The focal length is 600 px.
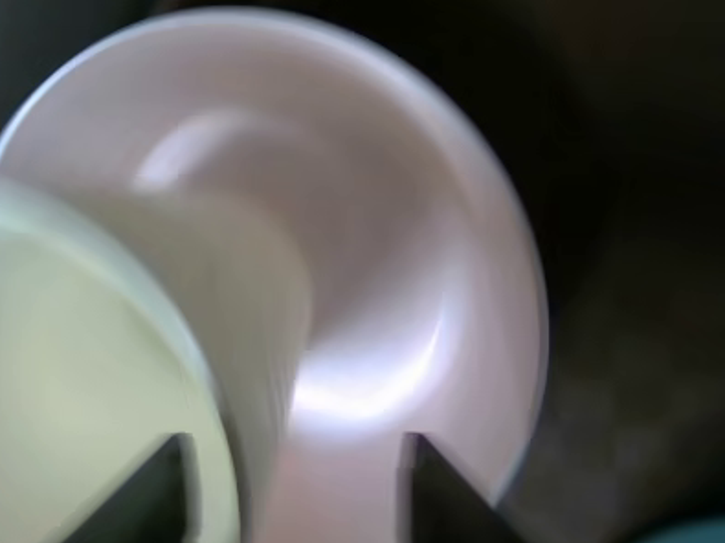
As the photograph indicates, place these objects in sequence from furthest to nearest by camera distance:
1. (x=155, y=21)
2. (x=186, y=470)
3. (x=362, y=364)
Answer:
(x=362, y=364), (x=155, y=21), (x=186, y=470)

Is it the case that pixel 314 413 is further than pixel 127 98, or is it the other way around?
pixel 314 413

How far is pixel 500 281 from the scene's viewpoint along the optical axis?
0.151 meters

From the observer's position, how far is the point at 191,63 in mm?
142

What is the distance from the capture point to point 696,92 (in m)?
0.139

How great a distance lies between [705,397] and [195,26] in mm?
151

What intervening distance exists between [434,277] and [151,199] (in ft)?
0.251

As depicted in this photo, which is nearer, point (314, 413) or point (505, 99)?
point (505, 99)

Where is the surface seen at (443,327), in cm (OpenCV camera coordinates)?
(2.0, 1.4, 15.6)

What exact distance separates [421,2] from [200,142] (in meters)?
0.064

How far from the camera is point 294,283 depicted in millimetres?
157

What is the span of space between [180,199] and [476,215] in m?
0.075

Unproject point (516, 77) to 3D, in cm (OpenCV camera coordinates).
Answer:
(3.5, -4.5, 14.2)

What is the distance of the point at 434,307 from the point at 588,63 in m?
0.066

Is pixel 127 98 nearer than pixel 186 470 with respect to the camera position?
No

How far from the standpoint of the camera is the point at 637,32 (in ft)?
0.449

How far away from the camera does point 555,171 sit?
0.146m

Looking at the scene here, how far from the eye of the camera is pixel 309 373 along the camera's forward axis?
0.164 m

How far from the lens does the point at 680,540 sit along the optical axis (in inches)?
6.41

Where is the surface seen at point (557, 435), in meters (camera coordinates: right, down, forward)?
(0.049, 0.043, 0.161)

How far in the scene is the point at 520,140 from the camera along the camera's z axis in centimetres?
14.5

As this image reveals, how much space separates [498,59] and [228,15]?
0.064 metres

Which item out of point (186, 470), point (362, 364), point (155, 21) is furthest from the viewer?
point (362, 364)
